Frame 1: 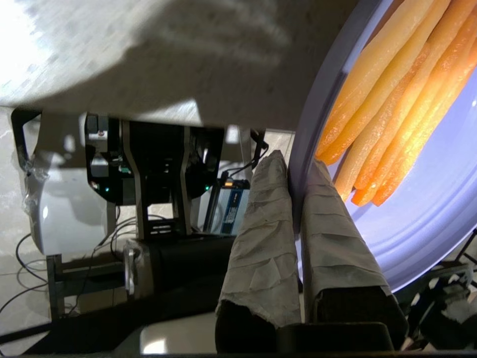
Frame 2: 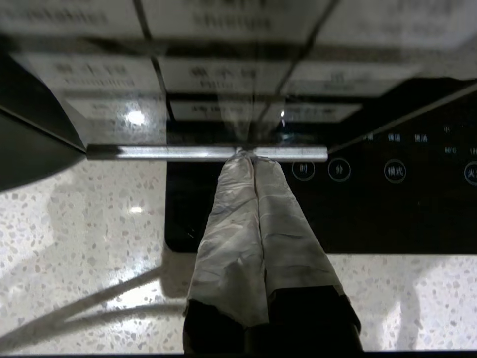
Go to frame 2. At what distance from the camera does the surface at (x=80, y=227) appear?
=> 15.8 centimeters
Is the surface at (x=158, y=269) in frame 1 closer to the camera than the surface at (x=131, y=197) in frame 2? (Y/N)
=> N
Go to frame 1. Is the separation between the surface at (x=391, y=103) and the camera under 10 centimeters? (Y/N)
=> N
